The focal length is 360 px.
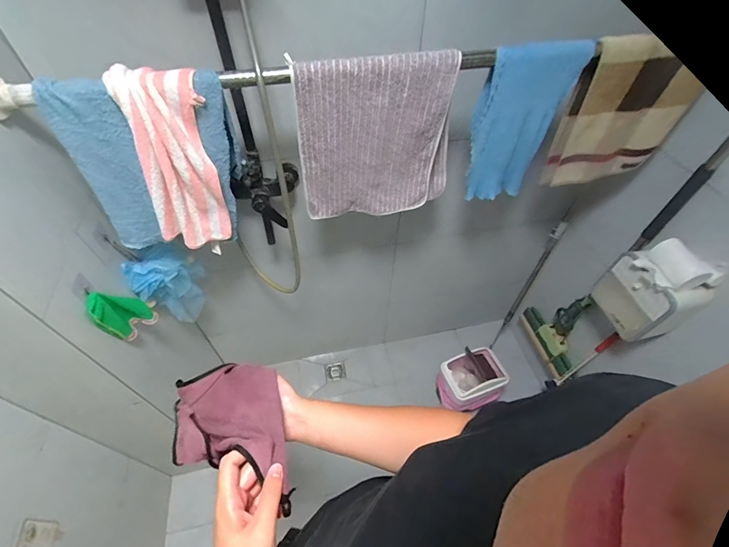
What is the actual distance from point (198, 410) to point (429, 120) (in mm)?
686

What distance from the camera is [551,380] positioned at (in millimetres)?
1405

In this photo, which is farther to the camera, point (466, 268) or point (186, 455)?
point (466, 268)

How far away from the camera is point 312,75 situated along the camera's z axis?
2.084 ft

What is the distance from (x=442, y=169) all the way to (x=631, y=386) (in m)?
0.70

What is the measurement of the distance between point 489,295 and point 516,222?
0.46 metres

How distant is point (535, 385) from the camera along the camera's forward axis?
5.458 feet

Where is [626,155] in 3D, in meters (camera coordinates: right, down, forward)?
(0.629, -0.283, 0.853)

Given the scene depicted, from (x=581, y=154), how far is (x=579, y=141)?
0.06 metres

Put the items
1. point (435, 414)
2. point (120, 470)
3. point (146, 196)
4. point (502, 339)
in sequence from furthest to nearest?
point (502, 339), point (120, 470), point (146, 196), point (435, 414)

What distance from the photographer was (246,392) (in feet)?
1.69

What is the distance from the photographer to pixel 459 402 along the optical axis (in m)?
1.43

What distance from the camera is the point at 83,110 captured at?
609mm

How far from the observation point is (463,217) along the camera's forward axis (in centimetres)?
126.2

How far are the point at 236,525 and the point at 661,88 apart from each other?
1026 mm

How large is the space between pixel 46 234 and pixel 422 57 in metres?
0.79

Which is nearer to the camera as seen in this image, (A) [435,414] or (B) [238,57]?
(A) [435,414]

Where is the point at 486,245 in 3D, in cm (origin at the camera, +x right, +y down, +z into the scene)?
(47.9, -10.8, 138.9)

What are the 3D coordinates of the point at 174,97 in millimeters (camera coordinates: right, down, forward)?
(-328, -303, 613)

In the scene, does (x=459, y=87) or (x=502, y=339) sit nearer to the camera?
(x=459, y=87)

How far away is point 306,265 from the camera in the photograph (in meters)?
1.44

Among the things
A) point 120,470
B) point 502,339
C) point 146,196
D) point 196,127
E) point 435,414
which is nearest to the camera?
point 435,414

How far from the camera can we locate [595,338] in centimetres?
129.2
